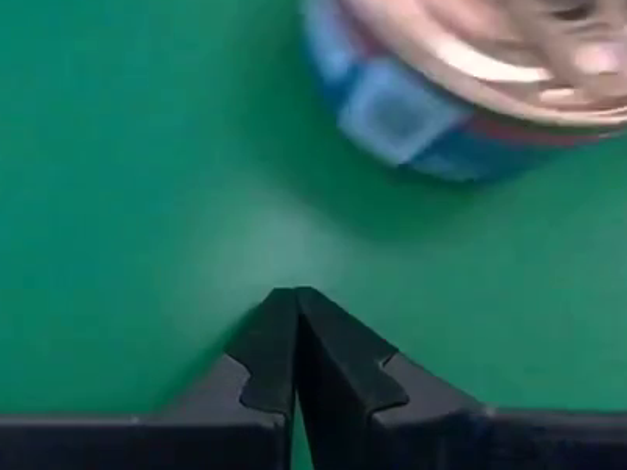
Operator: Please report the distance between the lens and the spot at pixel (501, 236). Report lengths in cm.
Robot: 12.5cm.
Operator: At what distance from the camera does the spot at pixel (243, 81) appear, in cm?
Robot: 11.6cm.
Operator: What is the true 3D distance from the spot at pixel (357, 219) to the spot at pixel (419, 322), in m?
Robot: 0.026m.
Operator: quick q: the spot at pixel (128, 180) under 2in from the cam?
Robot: No.
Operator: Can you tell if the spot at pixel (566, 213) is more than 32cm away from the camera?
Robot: No.
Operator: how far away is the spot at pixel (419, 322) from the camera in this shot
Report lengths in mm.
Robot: 115mm.
